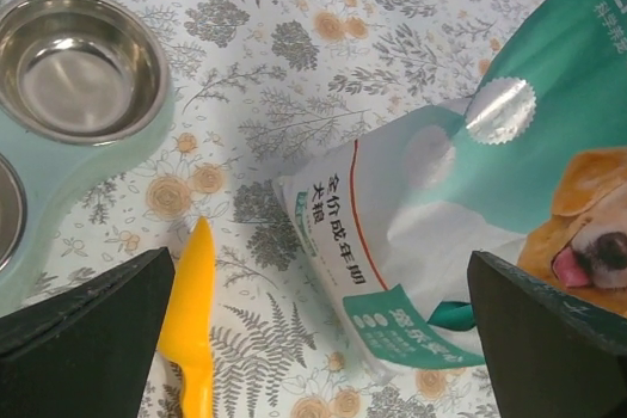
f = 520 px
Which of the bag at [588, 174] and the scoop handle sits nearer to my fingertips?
Measured against the bag and the scoop handle, the gripper tips sit closer to the bag.
